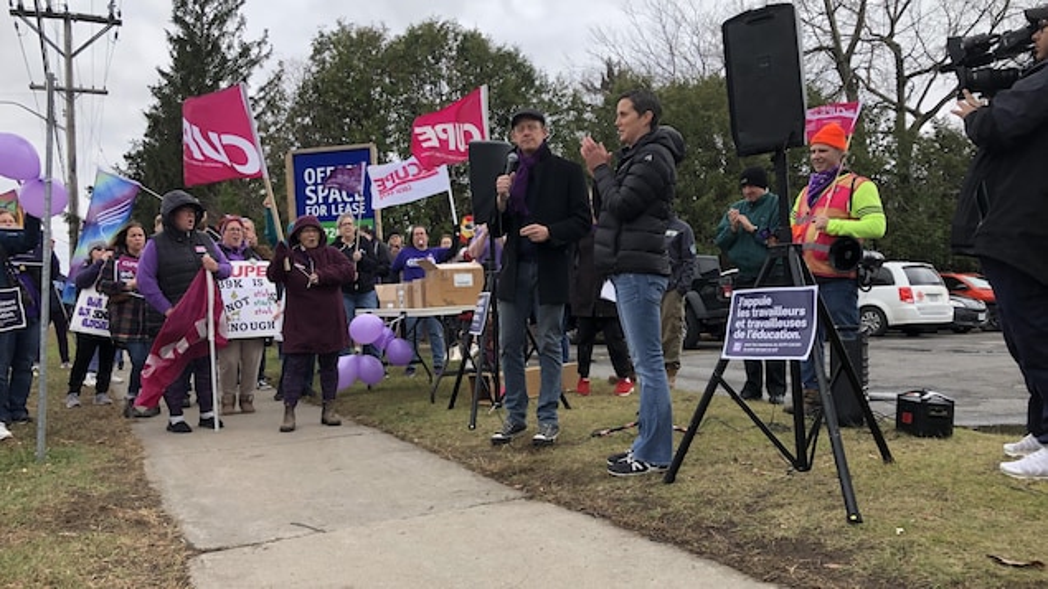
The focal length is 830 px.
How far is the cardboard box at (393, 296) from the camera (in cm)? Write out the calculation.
Endpoints: (378, 296), (408, 296)
Real size ≈ 31.1 cm
Apparent size = 408 − 378 = 30 px
Distance = focal length × real size / apparent size = 830 × 31.1 / 30 = 860.4 cm
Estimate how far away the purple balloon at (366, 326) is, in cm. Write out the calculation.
Endpoints: (348, 327), (385, 327)
Real size ≈ 33.9 cm
Apparent size = 385 − 348 = 37 px
Distance = focal length × real size / apparent size = 830 × 33.9 / 37 = 760.5 cm
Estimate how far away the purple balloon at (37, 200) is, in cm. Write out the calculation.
Endpoints: (18, 197), (67, 197)
Real size ≈ 35.6 cm
Apparent size = 67 − 18 = 49 px
Distance = focal length × real size / apparent size = 830 × 35.6 / 49 = 603.0 cm
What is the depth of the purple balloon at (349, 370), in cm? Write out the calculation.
Endpoints: (345, 354), (345, 389)
Real size ≈ 33.1 cm
Apparent size = 389 − 354 = 35 px
Distance = focal length × real size / apparent size = 830 × 33.1 / 35 = 784.9 cm
